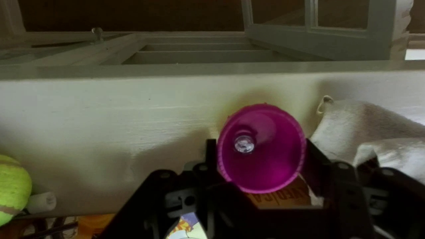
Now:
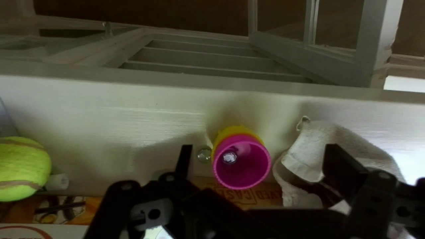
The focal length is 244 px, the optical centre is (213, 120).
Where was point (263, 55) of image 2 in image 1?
[262, 47]
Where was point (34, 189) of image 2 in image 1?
[9, 214]
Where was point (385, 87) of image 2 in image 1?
[406, 59]
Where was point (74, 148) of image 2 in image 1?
[59, 160]
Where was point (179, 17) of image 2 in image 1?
[171, 19]
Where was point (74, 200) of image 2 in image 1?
[65, 222]
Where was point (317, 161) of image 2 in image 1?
[346, 148]
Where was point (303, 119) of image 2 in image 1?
[325, 100]
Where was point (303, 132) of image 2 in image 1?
[327, 115]
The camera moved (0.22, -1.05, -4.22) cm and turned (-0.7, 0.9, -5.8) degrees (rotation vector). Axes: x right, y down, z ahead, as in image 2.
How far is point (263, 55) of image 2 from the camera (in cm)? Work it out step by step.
In image 1: (262, 47)
Lens distortion: small
With the camera's turn undone = (262, 47) rotated by (0.7, -0.9, 5.8) degrees = (265, 49)
Parallax in y = 49 - 55 = -6 px, too small to triangulate
Estimated depth ≈ 101.6 cm
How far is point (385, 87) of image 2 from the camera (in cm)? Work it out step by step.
In image 1: (406, 59)
Lens distortion: small
With the camera's turn undone = (406, 59) rotated by (0.7, -0.9, 5.8) degrees = (406, 76)
Parallax in x = 406 - 385 = 21 px
Pixels from centre = 406 - 213 = 193 px
Depth = (focal length · move right - pixels from centre · move ahead) / parallax = (244 · 0.22 - 193 · (-4.22)) / 21 = (53.68 - (-814.46)) / 21 = 868.14 / 21 = 41.3 cm
